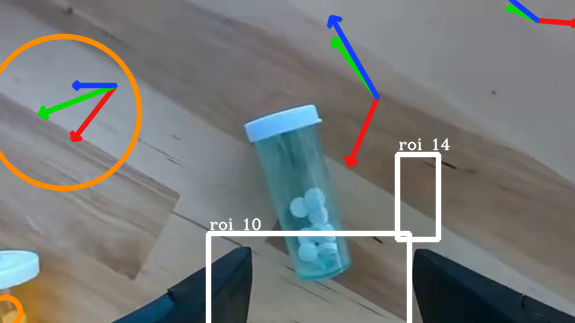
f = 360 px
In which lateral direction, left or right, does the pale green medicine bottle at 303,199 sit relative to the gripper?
left
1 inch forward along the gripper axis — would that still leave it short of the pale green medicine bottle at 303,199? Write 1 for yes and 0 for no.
1
